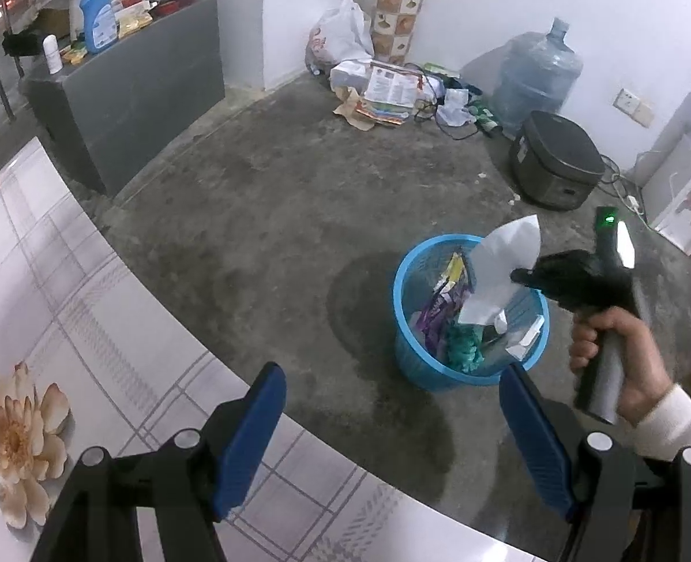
Please compare pixel (663, 357) and pixel (413, 81) and say which is nearer to the camera.
Answer: pixel (663, 357)
Is pixel (208, 210) farther from the camera than pixel (644, 217)?
Answer: no
From the camera, how far is pixel (355, 115)? In centimeters, please. Leave out the unit.
Answer: 104.3
Need depth of pixel (370, 95) from the camera. In centimeters, please. Leave out the unit.
Answer: 102.7
the depth at pixel (240, 446)? In centimeters, please. Leave out the unit.
Answer: 8.0
